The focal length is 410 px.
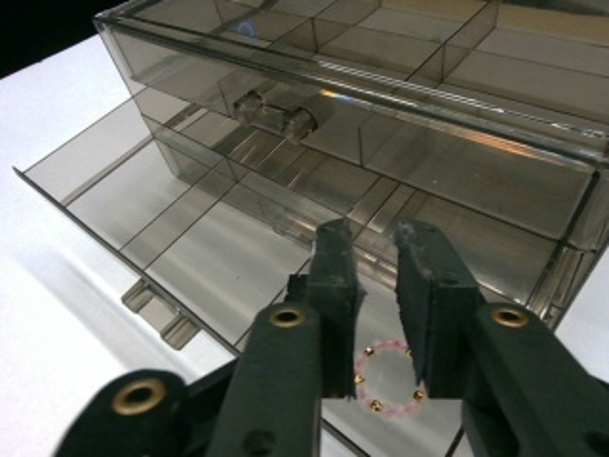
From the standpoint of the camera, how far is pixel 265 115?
165mm

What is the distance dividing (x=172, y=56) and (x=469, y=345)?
17.1 centimetres

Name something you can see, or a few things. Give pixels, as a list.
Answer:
- small beaded ring (385,377)

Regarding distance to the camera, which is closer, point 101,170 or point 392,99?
point 392,99

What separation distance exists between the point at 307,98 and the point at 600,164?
0.09 m

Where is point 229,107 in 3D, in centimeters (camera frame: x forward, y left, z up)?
(18.1, 3.2, 5.2)

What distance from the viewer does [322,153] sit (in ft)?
0.52

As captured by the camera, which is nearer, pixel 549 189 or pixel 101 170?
pixel 549 189

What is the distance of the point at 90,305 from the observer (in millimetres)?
223

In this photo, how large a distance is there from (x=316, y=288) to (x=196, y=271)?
16.5 cm

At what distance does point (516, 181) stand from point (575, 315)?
0.327ft

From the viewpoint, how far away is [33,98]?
1.290ft

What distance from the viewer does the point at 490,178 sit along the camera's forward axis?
0.379 ft

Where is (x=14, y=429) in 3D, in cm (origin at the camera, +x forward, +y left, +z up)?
(18.6, 12.3, -8.6)

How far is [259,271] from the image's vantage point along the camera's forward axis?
0.22 m

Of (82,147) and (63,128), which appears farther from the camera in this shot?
(63,128)

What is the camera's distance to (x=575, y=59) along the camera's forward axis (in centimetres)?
17.7

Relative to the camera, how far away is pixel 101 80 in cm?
39.8
